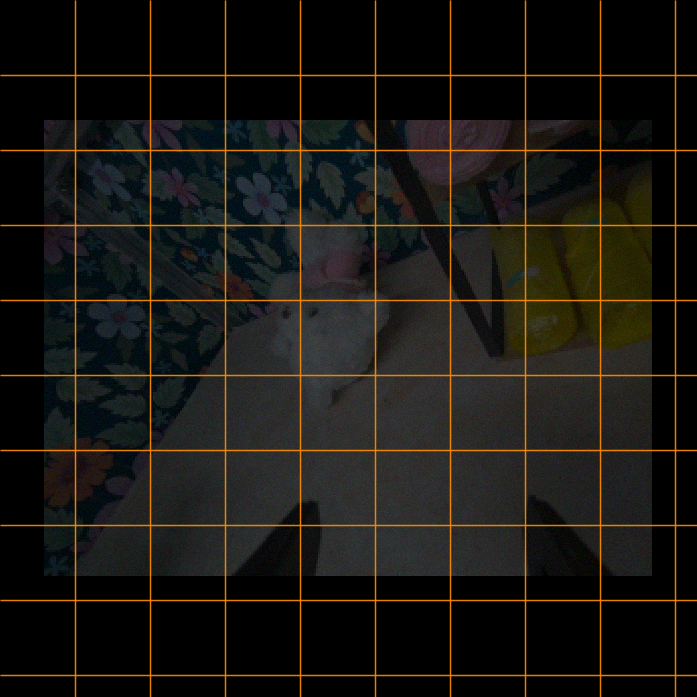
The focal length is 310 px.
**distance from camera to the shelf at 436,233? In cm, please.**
19.1 cm

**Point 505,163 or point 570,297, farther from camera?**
Point 570,297

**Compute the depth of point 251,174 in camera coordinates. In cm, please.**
54.8 cm

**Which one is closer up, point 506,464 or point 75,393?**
Point 506,464

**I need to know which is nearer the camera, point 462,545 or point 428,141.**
Point 428,141

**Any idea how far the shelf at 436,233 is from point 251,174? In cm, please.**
45.9 cm

